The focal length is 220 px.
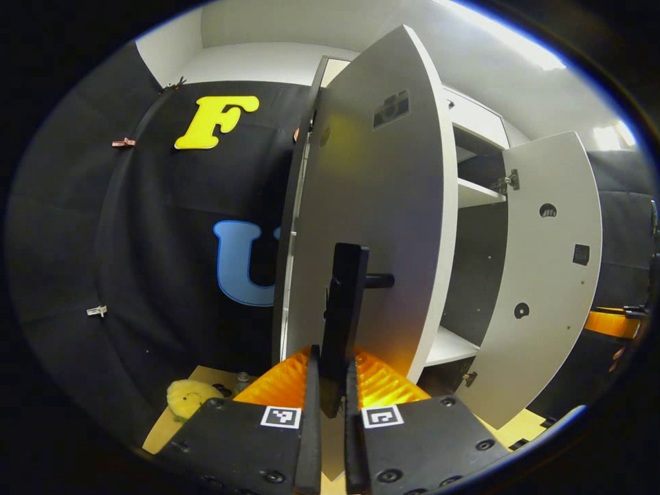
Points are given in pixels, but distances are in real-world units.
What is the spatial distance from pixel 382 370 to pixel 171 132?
2.795 ft

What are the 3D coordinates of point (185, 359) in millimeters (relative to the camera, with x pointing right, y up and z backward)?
(-495, -437, -542)

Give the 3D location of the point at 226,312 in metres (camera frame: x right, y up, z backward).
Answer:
(-0.309, -0.220, -0.580)

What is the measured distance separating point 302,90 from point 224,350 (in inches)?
42.46

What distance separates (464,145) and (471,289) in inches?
15.65

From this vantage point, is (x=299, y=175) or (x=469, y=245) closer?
(x=299, y=175)

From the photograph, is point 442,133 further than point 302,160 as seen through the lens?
No

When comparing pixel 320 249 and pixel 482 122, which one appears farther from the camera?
pixel 482 122

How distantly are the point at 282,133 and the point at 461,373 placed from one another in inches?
37.07

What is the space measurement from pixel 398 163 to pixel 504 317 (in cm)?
42.1

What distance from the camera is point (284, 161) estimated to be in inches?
24.44

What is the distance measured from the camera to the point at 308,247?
0.25 m

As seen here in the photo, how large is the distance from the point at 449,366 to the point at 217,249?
742 mm

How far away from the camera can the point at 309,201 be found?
270 millimetres

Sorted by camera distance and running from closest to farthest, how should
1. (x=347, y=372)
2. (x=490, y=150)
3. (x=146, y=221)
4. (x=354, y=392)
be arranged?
(x=354, y=392)
(x=347, y=372)
(x=490, y=150)
(x=146, y=221)

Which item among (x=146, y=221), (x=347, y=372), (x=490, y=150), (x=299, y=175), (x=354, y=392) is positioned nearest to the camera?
(x=354, y=392)

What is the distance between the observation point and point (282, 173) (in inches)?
24.43

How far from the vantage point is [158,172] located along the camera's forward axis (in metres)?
0.50

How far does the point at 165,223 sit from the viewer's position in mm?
520

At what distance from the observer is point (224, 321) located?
57.9 cm

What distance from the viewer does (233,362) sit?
585 millimetres

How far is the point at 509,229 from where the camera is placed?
0.34 metres

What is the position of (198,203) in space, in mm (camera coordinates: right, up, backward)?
(-381, 148, -546)
